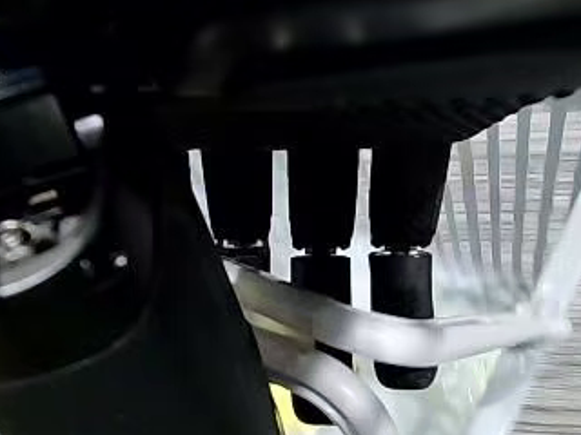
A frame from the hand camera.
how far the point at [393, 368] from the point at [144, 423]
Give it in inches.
Approx. 2.3 inches
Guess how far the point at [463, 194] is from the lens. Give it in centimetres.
Approx. 28.2 centimetres
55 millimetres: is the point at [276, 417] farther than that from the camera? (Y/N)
Y
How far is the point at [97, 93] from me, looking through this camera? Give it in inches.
Approx. 2.3 inches
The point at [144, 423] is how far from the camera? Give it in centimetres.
Approx. 6.4 centimetres
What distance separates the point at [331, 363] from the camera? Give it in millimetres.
Approx. 99 millimetres
